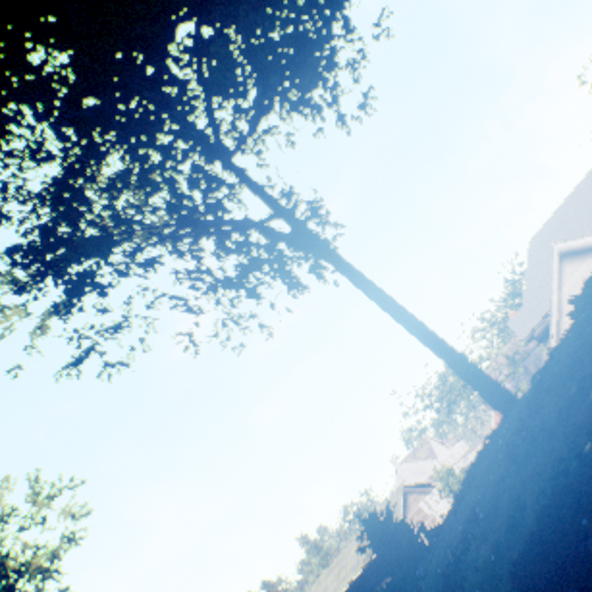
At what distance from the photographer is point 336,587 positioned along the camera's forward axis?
4876 centimetres

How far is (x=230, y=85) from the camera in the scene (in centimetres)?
2029

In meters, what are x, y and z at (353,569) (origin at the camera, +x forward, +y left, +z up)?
(47.81, -4.63, -21.02)

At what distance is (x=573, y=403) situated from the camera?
28.2 ft

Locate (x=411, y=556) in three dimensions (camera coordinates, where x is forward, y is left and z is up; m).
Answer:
(24.35, -4.66, -10.37)

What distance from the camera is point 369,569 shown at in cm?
4766

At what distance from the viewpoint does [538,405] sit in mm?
9966

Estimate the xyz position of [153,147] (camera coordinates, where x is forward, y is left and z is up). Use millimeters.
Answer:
(20033, 4232, 4572)

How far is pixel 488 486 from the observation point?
11.1 m

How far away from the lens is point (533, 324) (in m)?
35.1

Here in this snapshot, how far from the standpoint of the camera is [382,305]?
2048cm

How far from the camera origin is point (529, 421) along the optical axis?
34.5ft

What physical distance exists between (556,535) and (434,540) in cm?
832

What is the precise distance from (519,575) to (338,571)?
47.8 m
